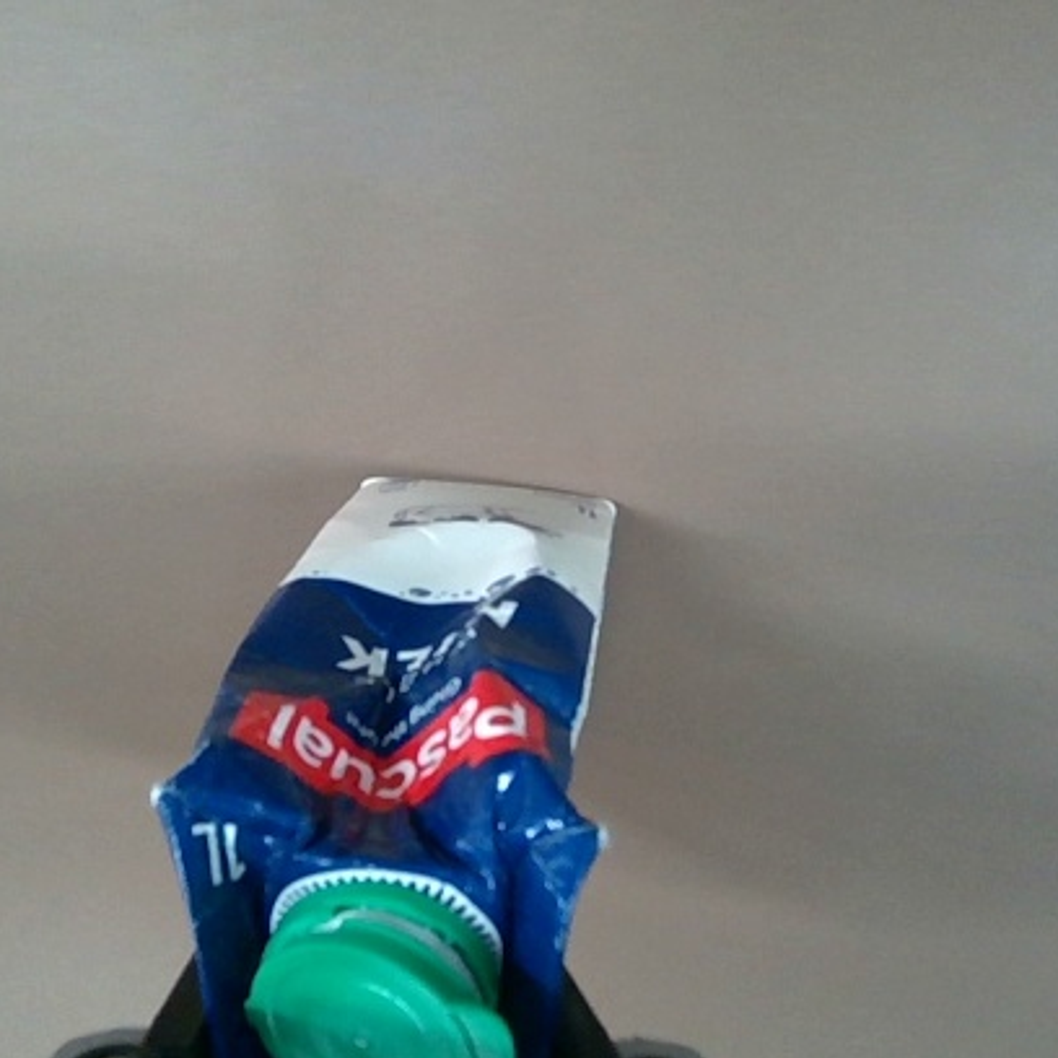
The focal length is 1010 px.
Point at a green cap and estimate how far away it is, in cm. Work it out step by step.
Location: (374, 991)
Opposite edges: (247, 1000), (493, 1000)
Size in pixels = 493 - 247 = 246 px
Physical size ≈ 3.1 cm
Distance from the camera = focal length · physical size / size in pixels = 1010 · 3.1 / 246 = 12.7 cm
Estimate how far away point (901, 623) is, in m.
0.297
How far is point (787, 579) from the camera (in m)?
0.297
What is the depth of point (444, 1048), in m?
0.119
